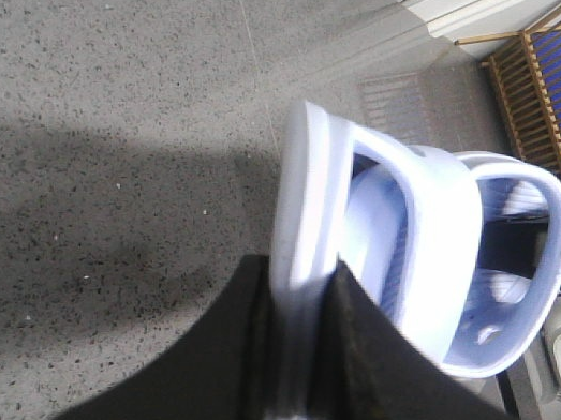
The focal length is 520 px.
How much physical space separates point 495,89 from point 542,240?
1284 mm

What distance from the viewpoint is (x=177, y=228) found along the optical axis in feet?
1.128

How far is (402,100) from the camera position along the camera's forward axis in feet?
2.652

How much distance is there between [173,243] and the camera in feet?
1.106

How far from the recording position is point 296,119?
0.415 feet

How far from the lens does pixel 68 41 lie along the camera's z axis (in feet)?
1.008

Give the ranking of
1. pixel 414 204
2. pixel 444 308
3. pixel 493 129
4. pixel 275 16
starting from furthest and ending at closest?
pixel 493 129, pixel 275 16, pixel 444 308, pixel 414 204

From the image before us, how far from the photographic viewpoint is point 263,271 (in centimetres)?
11.5

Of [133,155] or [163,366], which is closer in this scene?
[163,366]

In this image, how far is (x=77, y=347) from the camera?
270 mm

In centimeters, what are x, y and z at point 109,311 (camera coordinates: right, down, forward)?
(-9.1, 5.4, 29.0)

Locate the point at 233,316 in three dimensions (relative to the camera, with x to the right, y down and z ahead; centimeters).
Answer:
(-0.8, 1.8, 9.1)

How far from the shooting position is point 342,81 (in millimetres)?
628

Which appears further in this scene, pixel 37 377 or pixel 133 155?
pixel 133 155

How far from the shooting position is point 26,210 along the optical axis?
0.866 feet

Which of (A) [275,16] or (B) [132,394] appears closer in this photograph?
(B) [132,394]

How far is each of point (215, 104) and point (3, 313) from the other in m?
0.219

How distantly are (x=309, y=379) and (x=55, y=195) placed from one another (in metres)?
0.210

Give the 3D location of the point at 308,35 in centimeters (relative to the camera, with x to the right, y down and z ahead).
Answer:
(3.1, -19.6, 58.0)

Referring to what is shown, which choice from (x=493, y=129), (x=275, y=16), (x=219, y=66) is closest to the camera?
(x=219, y=66)

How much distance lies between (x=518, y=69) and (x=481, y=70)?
0.128m

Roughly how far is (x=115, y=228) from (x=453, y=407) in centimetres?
26.5

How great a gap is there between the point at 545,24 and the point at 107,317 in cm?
128.3
